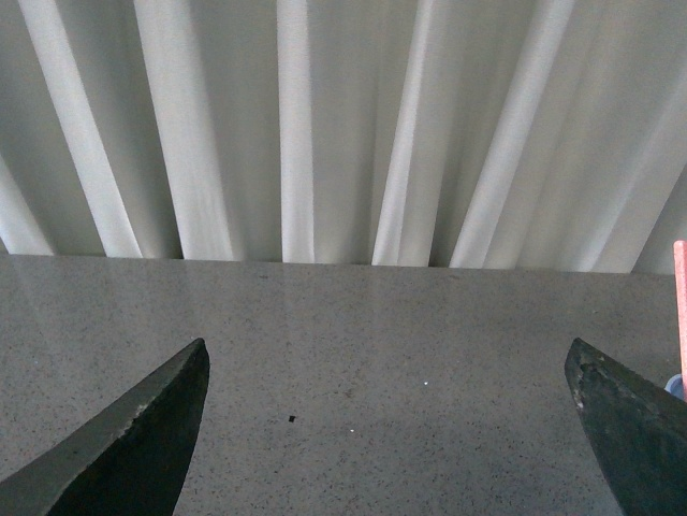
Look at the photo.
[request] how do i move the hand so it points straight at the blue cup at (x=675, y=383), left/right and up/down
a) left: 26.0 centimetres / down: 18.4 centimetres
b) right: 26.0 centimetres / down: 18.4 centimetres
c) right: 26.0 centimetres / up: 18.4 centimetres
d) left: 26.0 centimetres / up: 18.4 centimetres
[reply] b
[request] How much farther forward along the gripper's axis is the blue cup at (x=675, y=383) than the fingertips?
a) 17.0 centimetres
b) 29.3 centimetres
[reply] a
